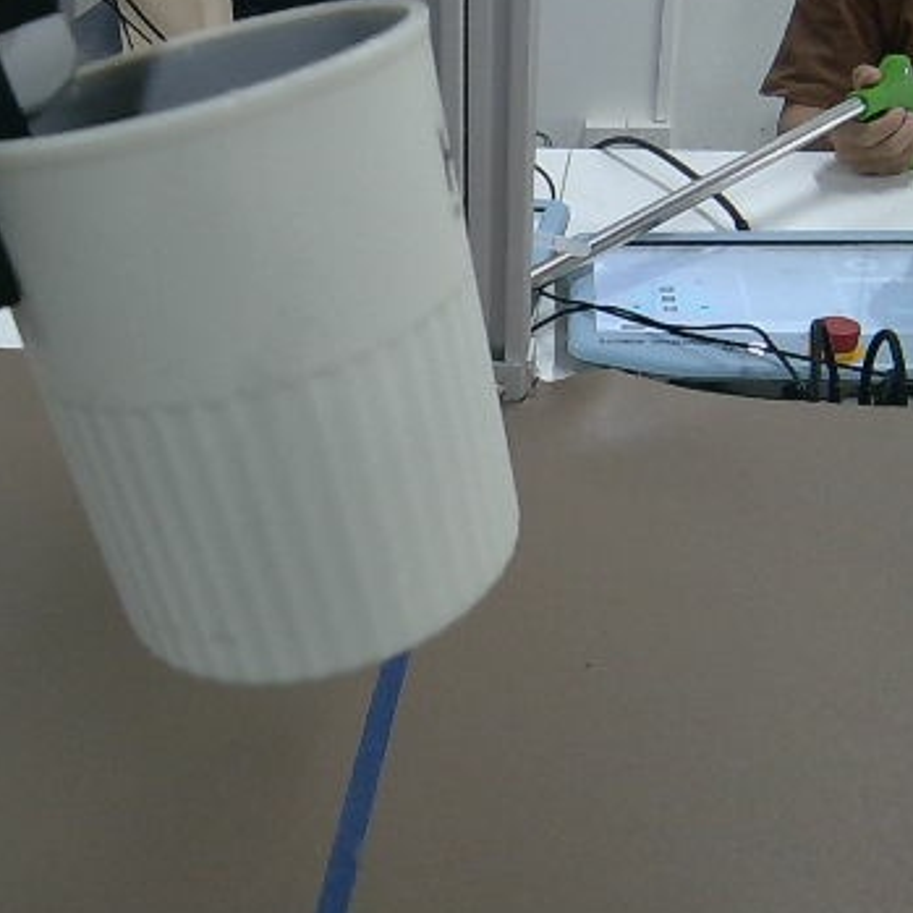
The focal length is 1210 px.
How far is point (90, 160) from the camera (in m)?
0.20
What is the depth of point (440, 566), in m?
0.25
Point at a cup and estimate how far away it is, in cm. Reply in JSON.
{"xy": [247, 317], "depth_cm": 21.4}
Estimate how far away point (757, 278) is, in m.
0.92
